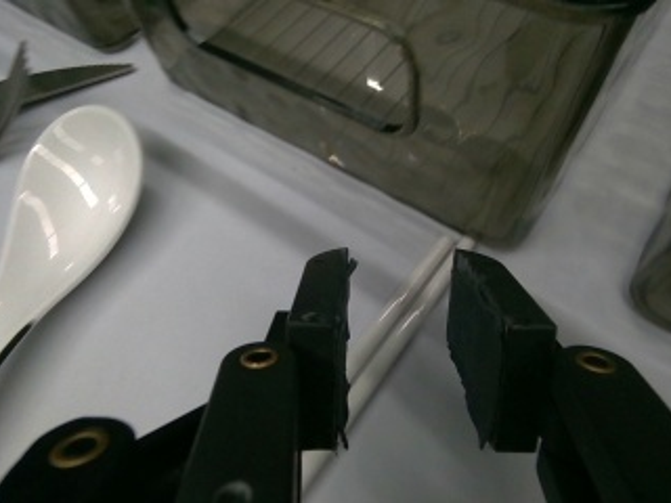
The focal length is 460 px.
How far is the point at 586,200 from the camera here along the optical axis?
136 millimetres

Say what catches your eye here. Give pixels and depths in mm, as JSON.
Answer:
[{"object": "white spoon", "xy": [47, 208], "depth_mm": 144}, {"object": "white chopsticks", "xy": [403, 311], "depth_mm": 127}]

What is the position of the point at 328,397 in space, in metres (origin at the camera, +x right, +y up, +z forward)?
(-0.001, -0.020, 0.064)

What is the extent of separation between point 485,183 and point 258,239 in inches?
2.77

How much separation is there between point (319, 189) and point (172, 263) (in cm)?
5.1

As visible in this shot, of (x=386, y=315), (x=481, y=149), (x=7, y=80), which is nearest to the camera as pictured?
(x=481, y=149)

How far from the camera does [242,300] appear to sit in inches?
5.29

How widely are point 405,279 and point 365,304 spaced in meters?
0.01

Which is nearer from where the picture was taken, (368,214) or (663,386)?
(663,386)

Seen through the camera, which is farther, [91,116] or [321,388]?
[91,116]

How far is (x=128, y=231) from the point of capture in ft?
0.50

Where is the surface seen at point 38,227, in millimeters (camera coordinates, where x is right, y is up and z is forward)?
(-91, 7, 143)

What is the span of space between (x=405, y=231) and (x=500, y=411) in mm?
76

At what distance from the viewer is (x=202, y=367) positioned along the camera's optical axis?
0.415 feet

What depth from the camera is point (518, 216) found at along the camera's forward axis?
0.12 m

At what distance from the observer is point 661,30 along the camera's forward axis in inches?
6.46

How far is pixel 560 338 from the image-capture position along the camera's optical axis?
0.12m

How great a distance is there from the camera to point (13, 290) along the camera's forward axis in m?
0.13
